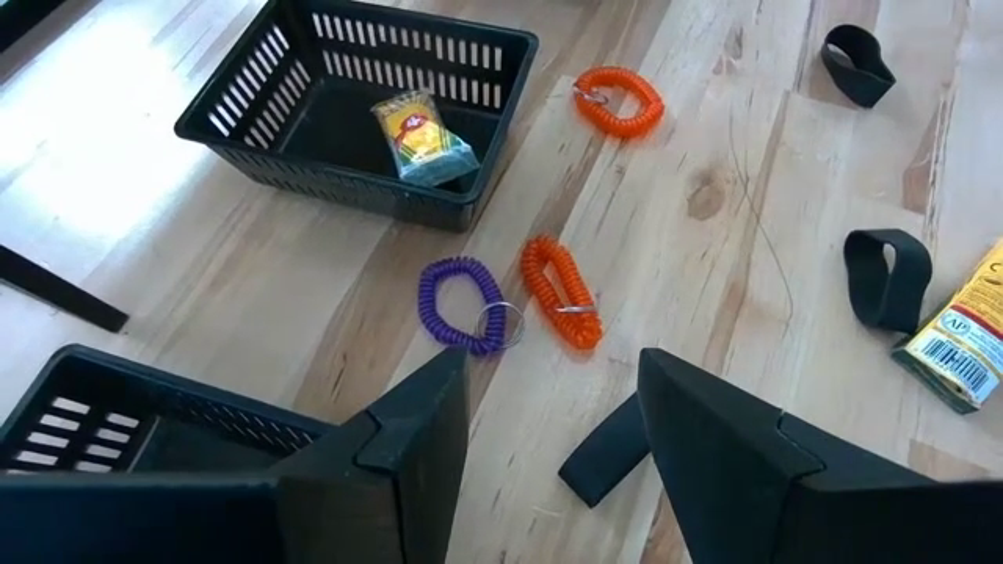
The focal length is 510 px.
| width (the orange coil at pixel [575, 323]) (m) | 0.023 |
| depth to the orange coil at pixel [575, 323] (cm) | 24.0 |
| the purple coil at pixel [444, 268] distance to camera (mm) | 260 |
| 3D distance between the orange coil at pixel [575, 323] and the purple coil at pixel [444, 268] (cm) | 7.3 |
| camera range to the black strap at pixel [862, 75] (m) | 0.298 |
